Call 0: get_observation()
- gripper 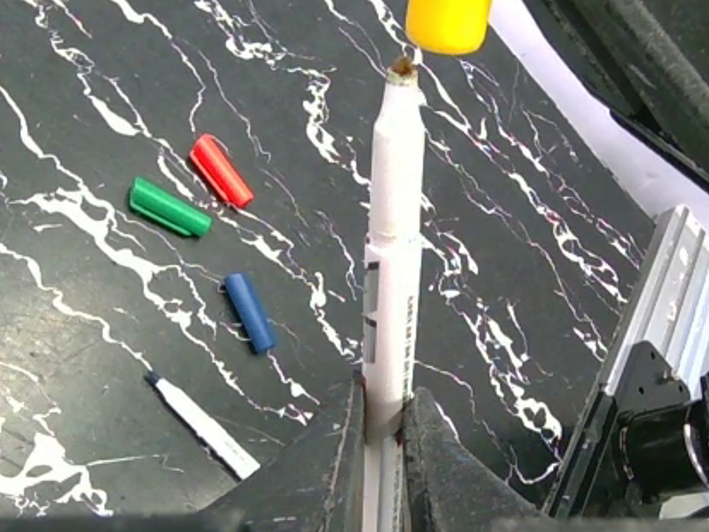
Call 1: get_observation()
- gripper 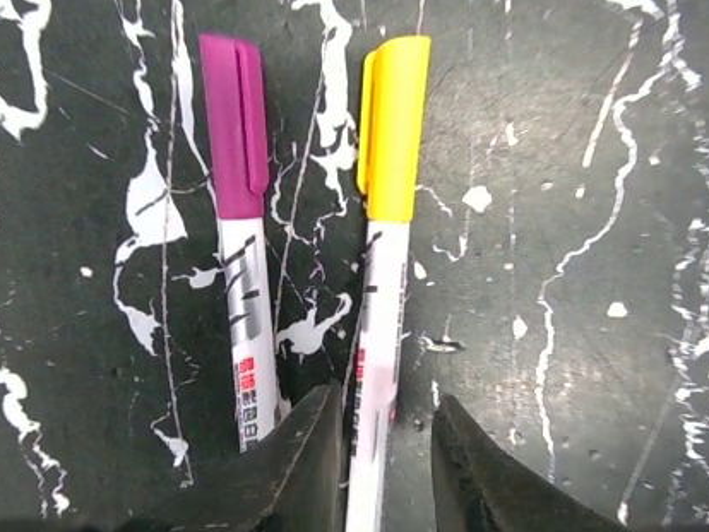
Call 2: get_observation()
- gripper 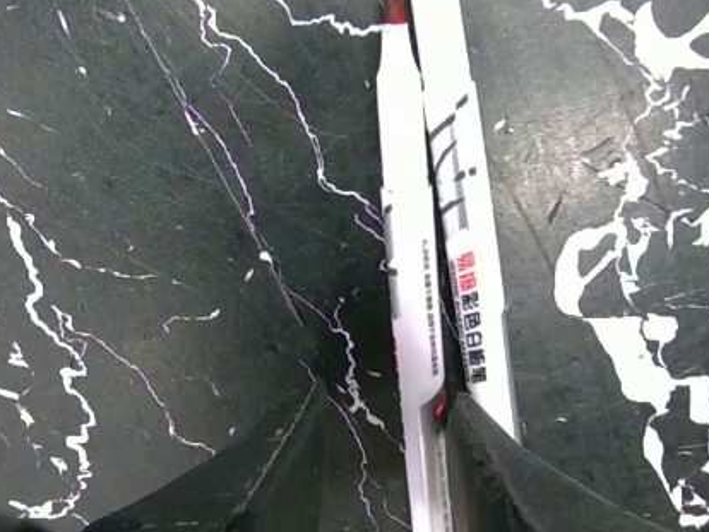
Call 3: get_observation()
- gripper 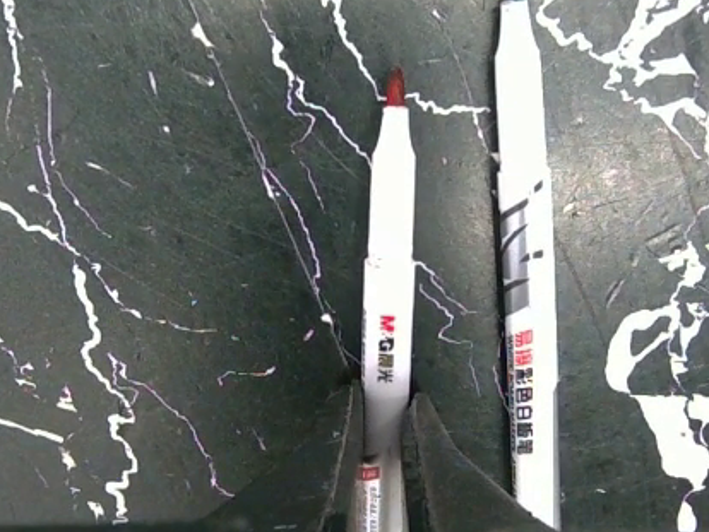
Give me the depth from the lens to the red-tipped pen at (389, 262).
About 13.0 centimeters
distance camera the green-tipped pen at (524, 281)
About 12.9 centimeters
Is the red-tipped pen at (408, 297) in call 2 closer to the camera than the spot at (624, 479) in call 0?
Yes
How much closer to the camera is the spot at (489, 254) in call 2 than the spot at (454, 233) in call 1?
3.8 centimeters
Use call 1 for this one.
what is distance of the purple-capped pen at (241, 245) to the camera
About 16.1 centimeters
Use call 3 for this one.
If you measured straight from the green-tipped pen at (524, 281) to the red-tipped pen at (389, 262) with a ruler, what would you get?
About 2.6 centimeters
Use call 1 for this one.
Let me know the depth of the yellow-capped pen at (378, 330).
About 16.3 centimeters
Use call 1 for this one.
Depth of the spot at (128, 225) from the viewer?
About 16.9 centimeters
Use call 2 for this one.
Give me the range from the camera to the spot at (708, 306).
About 14.4 centimeters
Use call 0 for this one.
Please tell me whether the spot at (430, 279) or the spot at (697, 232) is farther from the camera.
The spot at (697, 232)
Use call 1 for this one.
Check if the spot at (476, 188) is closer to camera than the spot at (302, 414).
No
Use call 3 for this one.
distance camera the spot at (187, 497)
About 15.7 centimeters
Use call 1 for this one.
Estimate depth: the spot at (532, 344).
About 17.6 centimeters
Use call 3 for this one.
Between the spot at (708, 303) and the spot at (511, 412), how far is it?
About 4.8 centimeters
